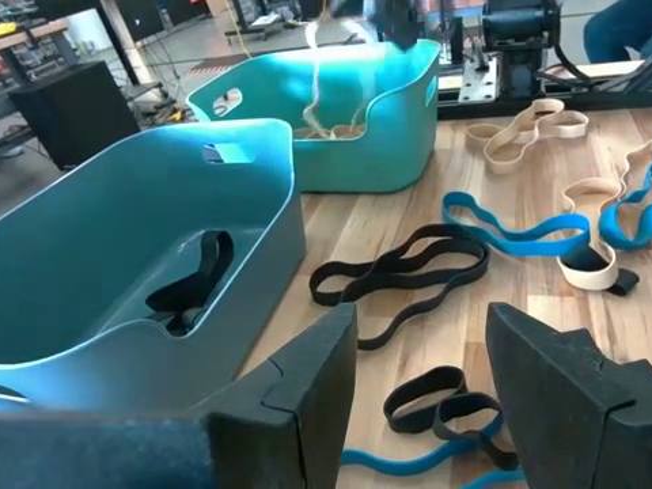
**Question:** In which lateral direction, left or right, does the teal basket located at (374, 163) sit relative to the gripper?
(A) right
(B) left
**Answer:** (B) left

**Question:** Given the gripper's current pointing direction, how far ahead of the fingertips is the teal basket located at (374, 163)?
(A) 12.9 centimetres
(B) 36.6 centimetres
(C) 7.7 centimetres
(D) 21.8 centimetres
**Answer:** (B) 36.6 centimetres

